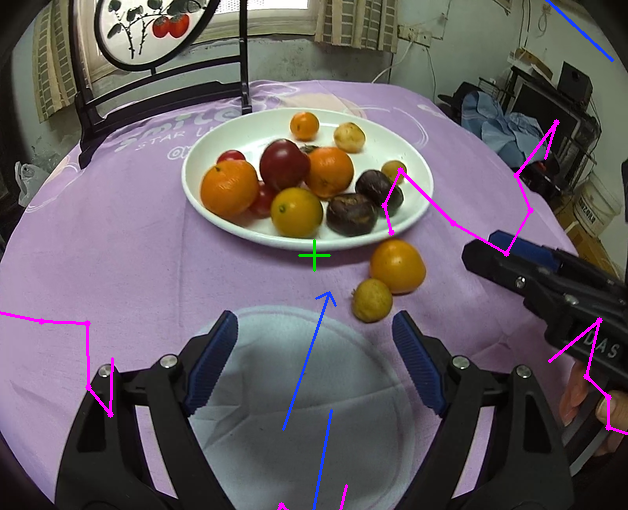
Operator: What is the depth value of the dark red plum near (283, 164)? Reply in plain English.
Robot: The camera is separated from the dark red plum near (283, 164) by 16.4 cm.
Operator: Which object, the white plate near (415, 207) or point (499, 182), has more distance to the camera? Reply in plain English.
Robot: Of the white plate near (415, 207) and point (499, 182), the more distant from the viewpoint is point (499, 182).
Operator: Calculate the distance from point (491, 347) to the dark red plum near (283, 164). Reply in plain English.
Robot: The actual distance between point (491, 347) and the dark red plum near (283, 164) is close to 21.4 cm.
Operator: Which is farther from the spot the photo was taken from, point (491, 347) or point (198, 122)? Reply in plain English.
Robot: Of point (491, 347) and point (198, 122), the camera is farther from point (198, 122).
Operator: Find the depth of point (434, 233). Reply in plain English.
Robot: In this image, the depth of point (434, 233) is roughly 20.9 cm.
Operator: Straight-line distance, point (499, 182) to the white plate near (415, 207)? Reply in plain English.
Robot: Measured point to point, point (499, 182) and the white plate near (415, 207) are 22.8 cm apart.
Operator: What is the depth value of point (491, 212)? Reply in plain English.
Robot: Point (491, 212) is at a depth of 23.4 cm.
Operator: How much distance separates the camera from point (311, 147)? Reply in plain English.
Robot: The scene depth at point (311, 147) is 23.9 cm.
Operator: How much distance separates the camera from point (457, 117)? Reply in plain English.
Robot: The camera sees point (457, 117) at a depth of 86.5 cm.
